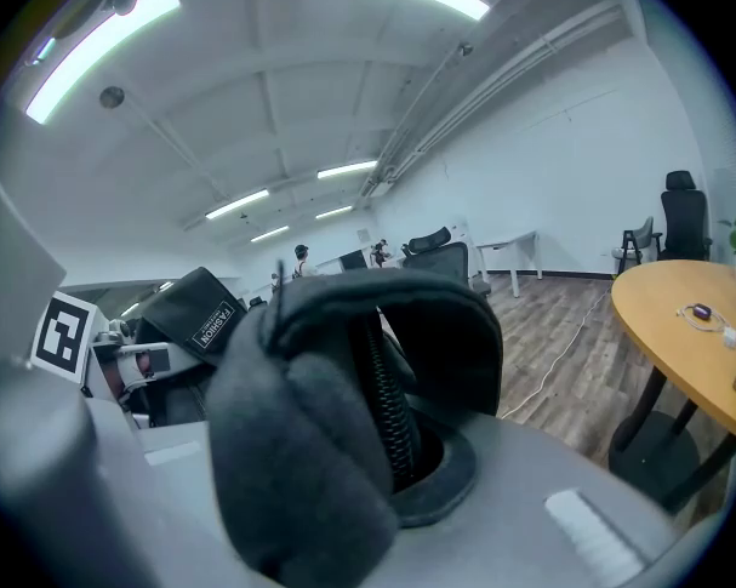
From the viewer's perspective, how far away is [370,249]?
6468 millimetres

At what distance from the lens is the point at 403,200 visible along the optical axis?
511.2 cm

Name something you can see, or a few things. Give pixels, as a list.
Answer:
- chunky coil zipper (386, 382)
- small stitched label (212, 325)

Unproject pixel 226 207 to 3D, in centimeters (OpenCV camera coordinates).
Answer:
(-259.4, -159.0, 268.7)

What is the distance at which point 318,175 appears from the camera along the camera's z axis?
3.057 m

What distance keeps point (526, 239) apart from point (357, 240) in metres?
5.081

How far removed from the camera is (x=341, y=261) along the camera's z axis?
3001mm

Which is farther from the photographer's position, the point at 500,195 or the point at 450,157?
the point at 450,157

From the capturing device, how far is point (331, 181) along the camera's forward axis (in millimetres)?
4744

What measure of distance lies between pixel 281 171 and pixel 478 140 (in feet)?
13.287

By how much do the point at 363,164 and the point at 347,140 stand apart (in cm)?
80.0

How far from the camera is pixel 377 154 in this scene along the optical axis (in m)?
4.169

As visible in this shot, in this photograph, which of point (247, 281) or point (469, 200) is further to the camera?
point (247, 281)

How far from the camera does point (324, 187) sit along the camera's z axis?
4.928m

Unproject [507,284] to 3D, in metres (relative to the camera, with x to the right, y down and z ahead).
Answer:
(2.309, -0.166, 2.617)

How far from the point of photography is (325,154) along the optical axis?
3548mm

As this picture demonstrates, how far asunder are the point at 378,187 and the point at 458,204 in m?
2.551

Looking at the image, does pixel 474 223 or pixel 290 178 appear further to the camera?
pixel 290 178
